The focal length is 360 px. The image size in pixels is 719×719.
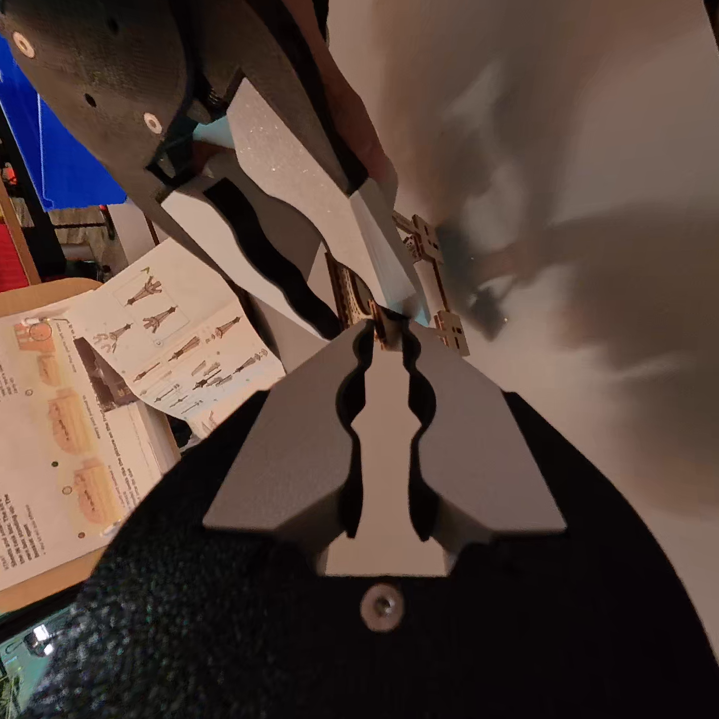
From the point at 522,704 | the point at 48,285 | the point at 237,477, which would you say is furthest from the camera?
the point at 48,285

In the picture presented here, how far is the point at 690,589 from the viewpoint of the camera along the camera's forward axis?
0.169 m

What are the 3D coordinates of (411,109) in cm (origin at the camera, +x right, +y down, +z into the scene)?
(3.2, -15.0, 21.5)

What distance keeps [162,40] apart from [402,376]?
0.218m

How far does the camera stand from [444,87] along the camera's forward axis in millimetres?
197

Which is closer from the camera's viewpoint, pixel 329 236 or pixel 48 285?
pixel 329 236

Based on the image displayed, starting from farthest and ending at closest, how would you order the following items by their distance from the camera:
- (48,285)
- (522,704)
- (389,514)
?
(48,285) > (389,514) > (522,704)

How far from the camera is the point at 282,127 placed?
0.108 metres

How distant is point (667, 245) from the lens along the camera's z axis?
0.474 ft

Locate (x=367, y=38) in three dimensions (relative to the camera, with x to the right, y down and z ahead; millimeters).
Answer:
(6, -198, 223)

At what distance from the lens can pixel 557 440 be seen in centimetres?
7.9

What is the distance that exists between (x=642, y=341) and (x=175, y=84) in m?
0.205

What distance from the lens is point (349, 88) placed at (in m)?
0.125

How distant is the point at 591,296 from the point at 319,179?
0.141 metres

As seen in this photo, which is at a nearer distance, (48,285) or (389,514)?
(389,514)

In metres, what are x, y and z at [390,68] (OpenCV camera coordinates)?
(0.019, -0.176, 0.217)

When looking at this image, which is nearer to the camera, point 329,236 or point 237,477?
point 237,477

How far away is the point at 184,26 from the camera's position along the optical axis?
3.83 inches

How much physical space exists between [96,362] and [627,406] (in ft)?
1.703

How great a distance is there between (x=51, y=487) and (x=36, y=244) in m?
1.652

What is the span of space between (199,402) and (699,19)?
473 mm

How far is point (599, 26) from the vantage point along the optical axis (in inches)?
5.65

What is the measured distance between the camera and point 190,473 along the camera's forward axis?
0.076 m
